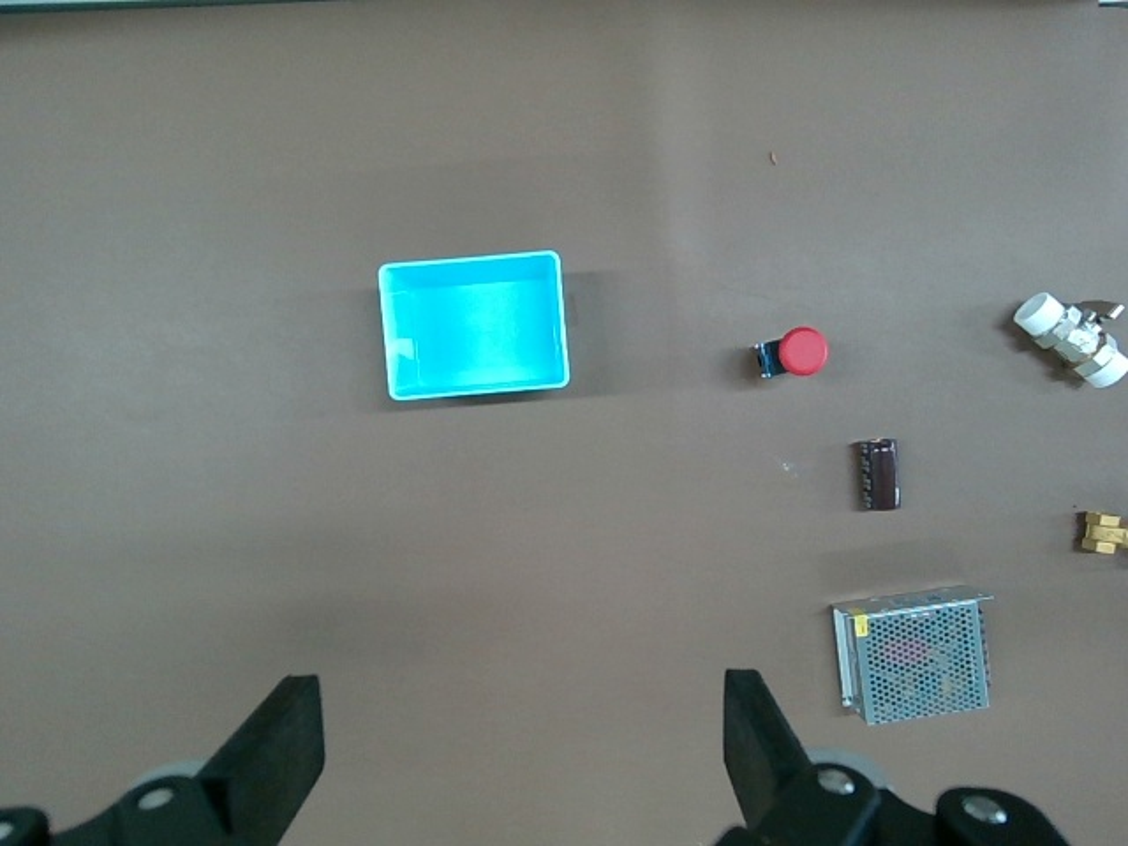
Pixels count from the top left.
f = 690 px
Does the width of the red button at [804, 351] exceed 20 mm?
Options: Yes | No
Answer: Yes
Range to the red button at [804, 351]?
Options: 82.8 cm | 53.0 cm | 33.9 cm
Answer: 53.0 cm
